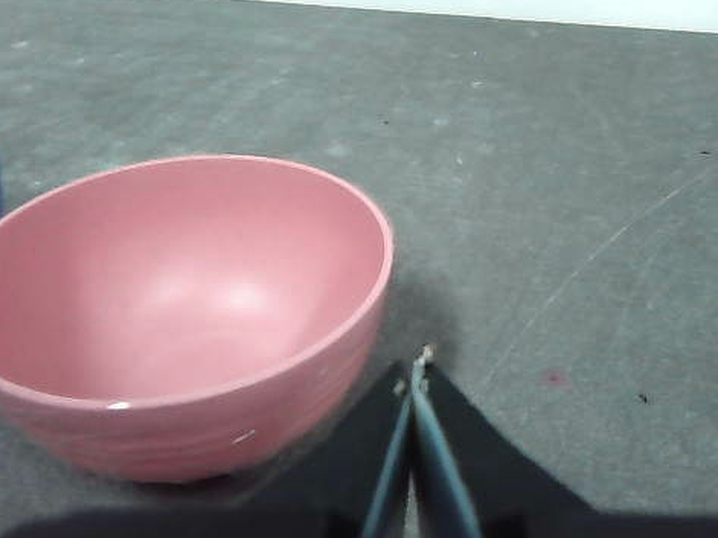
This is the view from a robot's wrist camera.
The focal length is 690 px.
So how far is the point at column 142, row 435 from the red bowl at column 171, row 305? Around 12.1cm, point to point.
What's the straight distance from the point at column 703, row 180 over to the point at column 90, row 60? Looks like 51.3cm.
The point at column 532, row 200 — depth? Its depth is about 41.4cm.
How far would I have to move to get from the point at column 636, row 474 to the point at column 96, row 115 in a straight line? 44.6cm or so.
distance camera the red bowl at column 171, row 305 I'd say 31.4cm.
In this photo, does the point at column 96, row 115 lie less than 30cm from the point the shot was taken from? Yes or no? no
